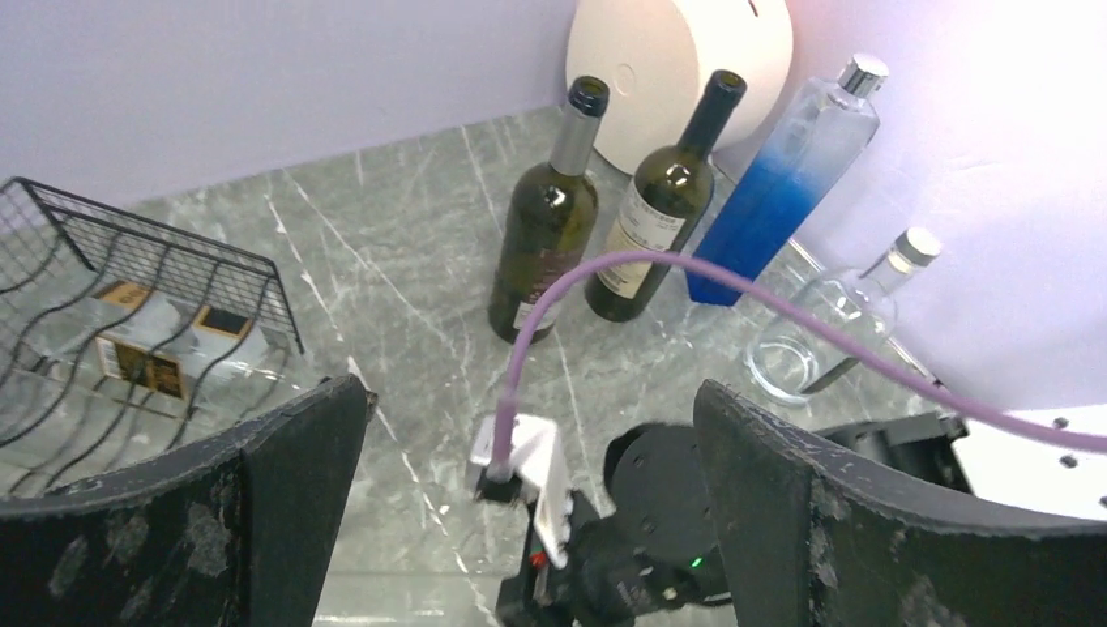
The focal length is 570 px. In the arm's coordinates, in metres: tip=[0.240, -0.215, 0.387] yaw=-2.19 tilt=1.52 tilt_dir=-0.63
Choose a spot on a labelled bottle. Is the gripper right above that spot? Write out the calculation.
Labelled bottle: pixel (670, 188)
Spot straight below the gripper: (435, 613)
Error right in the picture ≈ 0.151 m
Error up in the picture ≈ 0.309 m
Picture right, in the arm's axes = (cos(yaw), sin(yaw)) = (cos(-2.19), sin(-2.19)) = (-0.580, -0.814)
Picture up, in the arm's axes = (-sin(yaw), cos(yaw)) = (0.814, -0.580)
Move = error right * picture right + error up * picture up = 0.151 * (-0.580, -0.814) + 0.309 * (0.814, -0.580) = (0.164, -0.302) m
New position = tip + move = (0.240, -0.215) + (0.164, -0.302) = (0.404, -0.517) m
Length of the move = sqrt(0.164^2 + (-0.302)^2) = 0.344 m
Lined up (within 0.02 m)? 0.344 >= 0.02, so no
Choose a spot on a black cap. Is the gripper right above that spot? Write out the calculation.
Black cap: pixel (589, 94)
Spot straight below the gripper: (435, 613)
Error right in the picture ≈ 0.049 m
Error up in the picture ≈ 0.276 m
Picture right, in the arm's axes = (cos(yaw), sin(yaw)) = (cos(-2.19), sin(-2.19)) = (-0.580, -0.814)
Picture up, in the arm's axes = (-sin(yaw), cos(yaw)) = (0.814, -0.580)
Move = error right * picture right + error up * picture up = 0.049 * (-0.580, -0.814) + 0.276 * (0.814, -0.580) = (0.196, -0.200) m
New position = tip + move = (0.240, -0.215) + (0.196, -0.200) = (0.436, -0.415) m
Length of the move = sqrt(0.196^2 + (-0.200)^2) = 0.280 m
Lined up (within 0.02 m)? 0.280 >= 0.02, so no
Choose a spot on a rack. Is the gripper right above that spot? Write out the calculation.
Rack: pixel (152, 342)
Spot straight below the gripper: (435, 613)
Error right in the picture ≈ -0.245 m
Error up in the picture ≈ 0.164 m
Picture right, in the arm's axes = (cos(yaw), sin(yaw)) = (cos(-2.19), sin(-2.19)) = (-0.580, -0.814)
Picture up, in the arm's axes = (-sin(yaw), cos(yaw)) = (0.814, -0.580)
Move = error right * picture right + error up * picture up = -0.245 * (-0.580, -0.814) + 0.164 * (0.814, -0.580) = (0.276, 0.104) m
New position = tip + move = (0.240, -0.215) + (0.276, 0.104) = (0.516, -0.111) m
Length of the move = sqrt(0.276^2 + 0.104^2) = 0.295 m
Lined up (within 0.02 m)? 0.295 >= 0.02, so no
